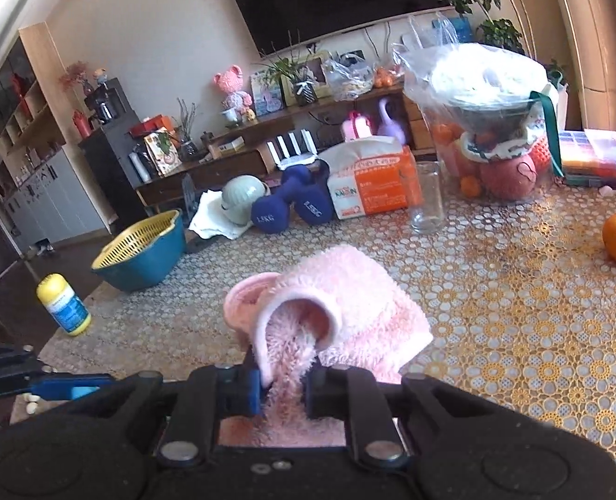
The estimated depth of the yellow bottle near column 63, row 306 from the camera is 48.0cm.
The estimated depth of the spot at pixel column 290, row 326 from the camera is 11.5cm.
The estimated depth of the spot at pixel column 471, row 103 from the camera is 35.3cm.
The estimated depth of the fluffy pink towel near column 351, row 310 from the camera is 12.0cm.
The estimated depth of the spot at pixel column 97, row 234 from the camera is 303.1cm.
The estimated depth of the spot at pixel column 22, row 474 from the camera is 3.2cm.
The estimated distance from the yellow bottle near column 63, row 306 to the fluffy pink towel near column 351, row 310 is 56.6cm.
